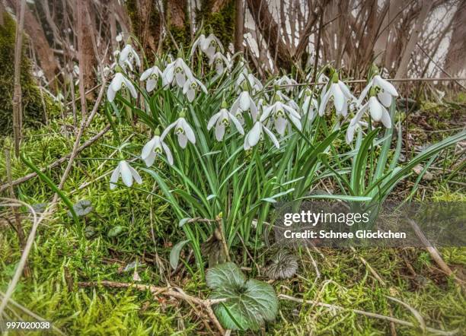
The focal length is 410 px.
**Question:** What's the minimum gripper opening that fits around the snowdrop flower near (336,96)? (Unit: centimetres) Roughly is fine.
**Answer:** 2cm.

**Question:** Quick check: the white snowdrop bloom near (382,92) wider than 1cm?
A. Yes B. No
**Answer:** A. Yes

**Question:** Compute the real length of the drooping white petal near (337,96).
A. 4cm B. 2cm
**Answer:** B. 2cm

